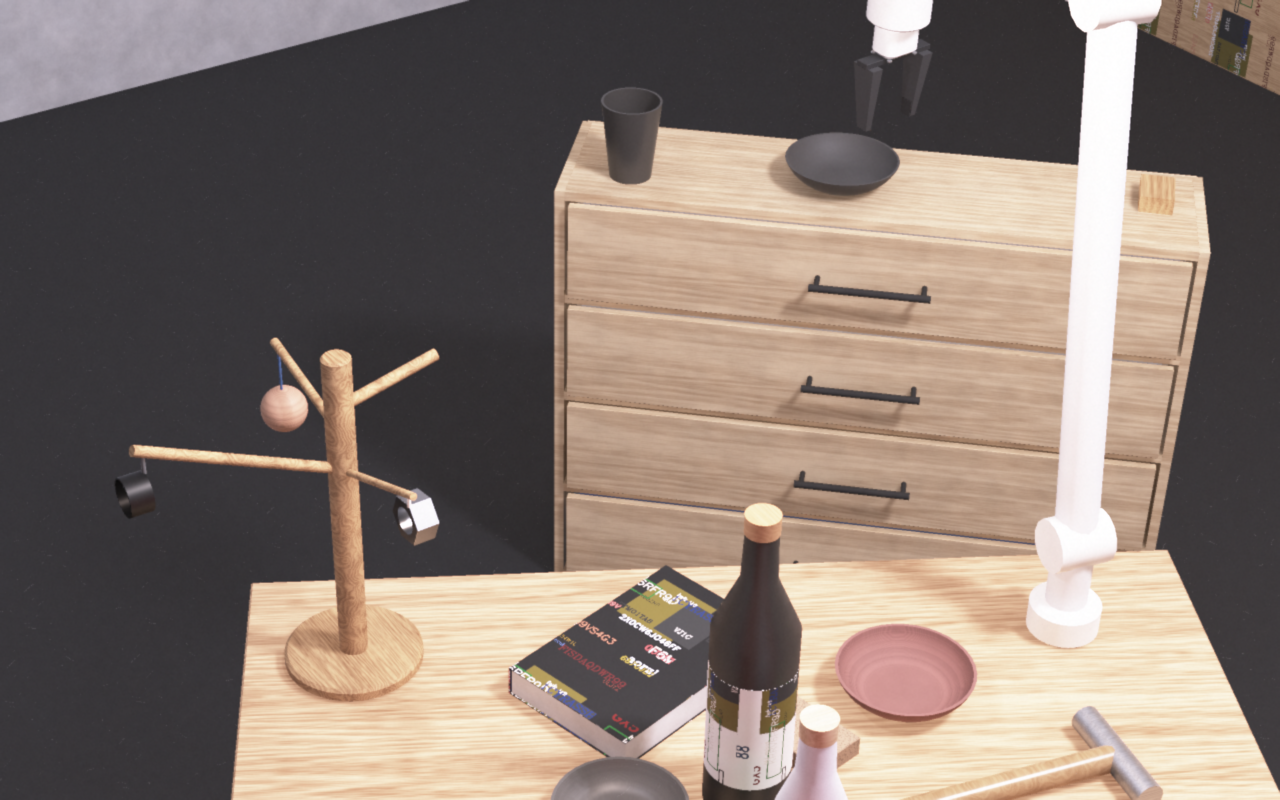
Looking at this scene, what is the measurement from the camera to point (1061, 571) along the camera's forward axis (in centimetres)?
207.1

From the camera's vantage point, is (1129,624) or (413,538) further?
(1129,624)

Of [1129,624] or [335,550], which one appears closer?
[335,550]

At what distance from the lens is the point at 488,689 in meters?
2.052

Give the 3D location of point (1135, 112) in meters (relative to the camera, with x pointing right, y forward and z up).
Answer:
(1.078, 4.875, 0.626)

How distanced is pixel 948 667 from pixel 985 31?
3.371 meters

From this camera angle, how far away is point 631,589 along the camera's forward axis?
2130mm

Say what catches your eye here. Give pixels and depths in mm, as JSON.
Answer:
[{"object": "bottle", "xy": [752, 673], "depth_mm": 1821}, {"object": "ball", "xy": [284, 408], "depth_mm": 2028}]

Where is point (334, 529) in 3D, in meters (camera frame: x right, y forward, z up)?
(-0.272, 1.991, -0.115)

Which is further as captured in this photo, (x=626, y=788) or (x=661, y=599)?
(x=661, y=599)

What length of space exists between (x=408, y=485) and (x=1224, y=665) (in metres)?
1.316

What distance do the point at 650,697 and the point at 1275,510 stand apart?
195.1 cm

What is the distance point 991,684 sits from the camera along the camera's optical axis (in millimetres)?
2073

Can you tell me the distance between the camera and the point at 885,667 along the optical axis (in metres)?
2.083

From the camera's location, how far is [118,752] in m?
3.120

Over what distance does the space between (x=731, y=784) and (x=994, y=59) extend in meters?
3.456

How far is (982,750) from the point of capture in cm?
199.8

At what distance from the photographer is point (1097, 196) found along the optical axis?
1.913 metres
